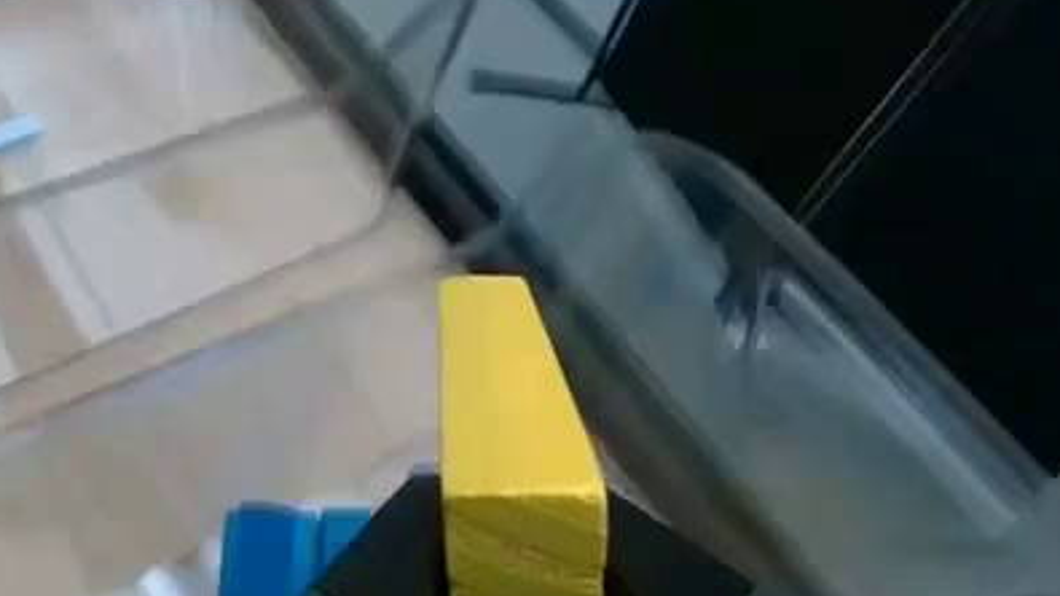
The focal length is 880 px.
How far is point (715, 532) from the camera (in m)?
0.260
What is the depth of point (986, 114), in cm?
99.3
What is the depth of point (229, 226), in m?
0.305
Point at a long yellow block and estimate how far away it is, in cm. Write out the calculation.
Position in the image: (511, 492)
Opposite edges: (441, 493), (607, 493)
Size in the image = 607 - 441 = 166 px
Physical size: about 1.5 cm
Distance from the camera = focal length * physical size / size in the image = 880 * 1.5 / 166 = 8.0 cm
